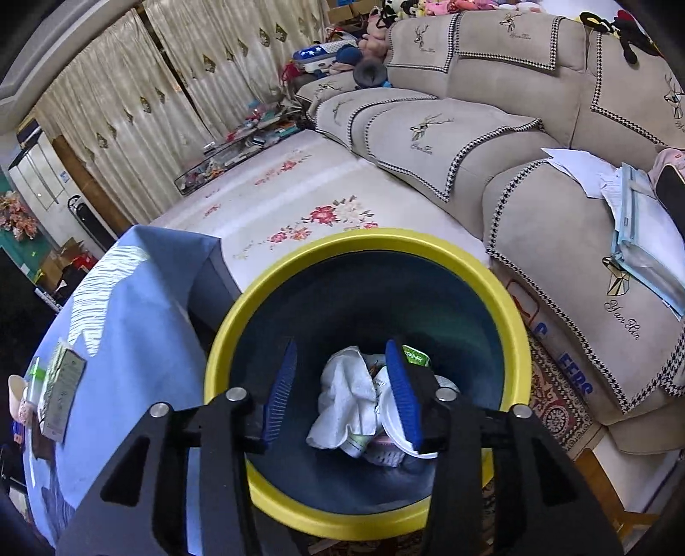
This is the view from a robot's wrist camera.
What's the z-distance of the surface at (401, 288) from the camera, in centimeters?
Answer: 24.0 centimeters.
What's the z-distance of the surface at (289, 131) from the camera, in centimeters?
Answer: 196.3 centimeters.
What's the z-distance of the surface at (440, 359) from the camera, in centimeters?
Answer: 26.0 centimeters.
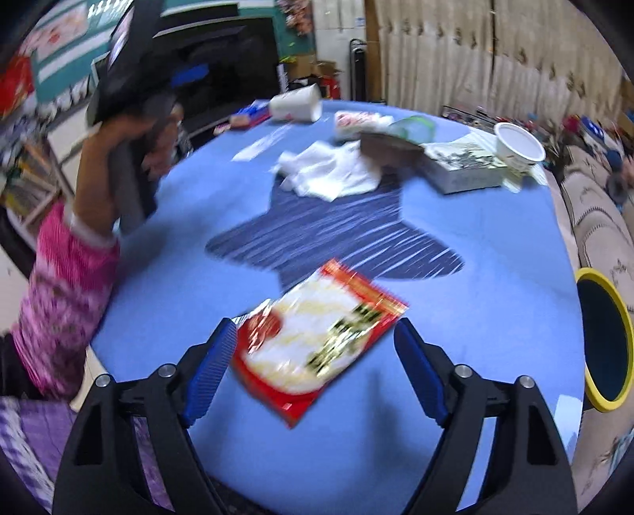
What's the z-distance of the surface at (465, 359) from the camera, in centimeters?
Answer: 13.1 centimeters.
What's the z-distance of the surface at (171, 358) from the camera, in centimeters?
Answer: 14.7 centimeters.
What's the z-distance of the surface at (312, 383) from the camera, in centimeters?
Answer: 12.1 centimeters.
